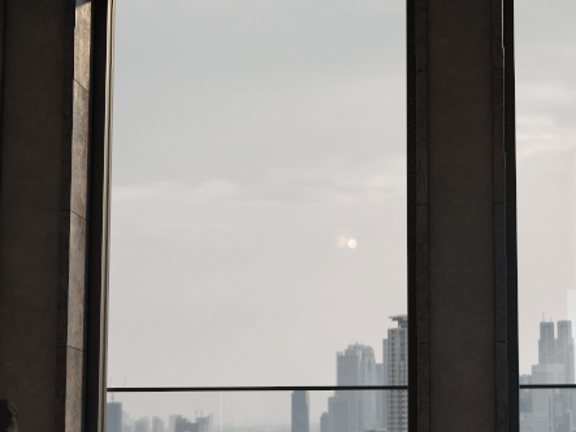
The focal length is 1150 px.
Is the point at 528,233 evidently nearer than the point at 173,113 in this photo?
Yes

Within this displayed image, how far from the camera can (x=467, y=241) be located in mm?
4942

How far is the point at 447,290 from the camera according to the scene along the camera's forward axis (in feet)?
16.1

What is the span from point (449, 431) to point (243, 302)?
1155 mm

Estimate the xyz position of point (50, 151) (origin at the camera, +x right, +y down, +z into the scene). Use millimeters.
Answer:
(-1053, -276, 5335)

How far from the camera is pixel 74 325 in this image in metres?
5.21

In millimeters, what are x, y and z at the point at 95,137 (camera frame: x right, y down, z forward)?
(-889, -356, 5563)

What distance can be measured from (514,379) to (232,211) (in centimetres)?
152

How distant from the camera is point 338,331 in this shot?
5.22 meters

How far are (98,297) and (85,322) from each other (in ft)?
0.43

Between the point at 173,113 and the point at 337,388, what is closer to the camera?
the point at 337,388

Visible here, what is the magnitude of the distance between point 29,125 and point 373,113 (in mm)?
1553

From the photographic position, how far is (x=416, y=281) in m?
5.17

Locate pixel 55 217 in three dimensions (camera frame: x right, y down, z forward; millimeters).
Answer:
(-1025, 18, 5268)

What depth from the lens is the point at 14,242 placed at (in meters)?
5.27

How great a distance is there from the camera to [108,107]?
5627 mm

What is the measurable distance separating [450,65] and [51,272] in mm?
1985

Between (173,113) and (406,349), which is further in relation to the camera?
(173,113)

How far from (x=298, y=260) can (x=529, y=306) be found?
42.6 inches

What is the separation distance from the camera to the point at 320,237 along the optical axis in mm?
5329

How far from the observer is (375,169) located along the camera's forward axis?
5.36 metres
